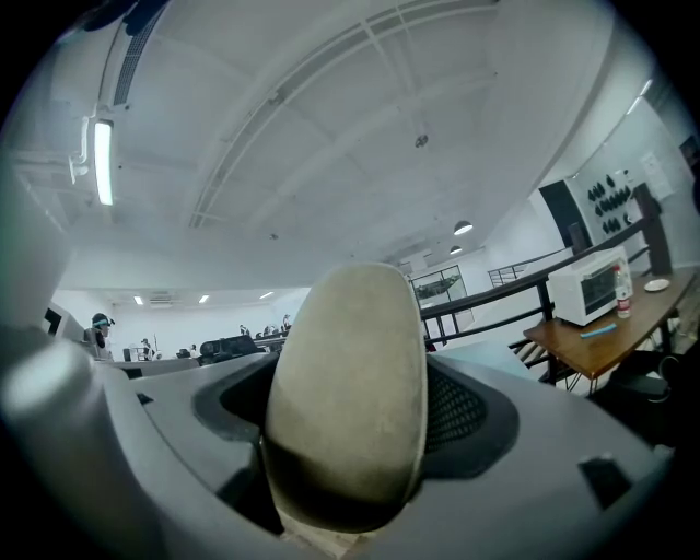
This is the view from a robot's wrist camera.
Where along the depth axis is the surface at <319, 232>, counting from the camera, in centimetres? Roughly 425.4 cm from the viewpoint.
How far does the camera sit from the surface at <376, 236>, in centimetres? Somewhere near 499.0 cm.
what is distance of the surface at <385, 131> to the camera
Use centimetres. That's 198.8 cm.
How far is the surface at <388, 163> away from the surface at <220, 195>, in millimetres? About 3020 mm apart.
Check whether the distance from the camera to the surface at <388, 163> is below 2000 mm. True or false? False
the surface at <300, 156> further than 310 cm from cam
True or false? False
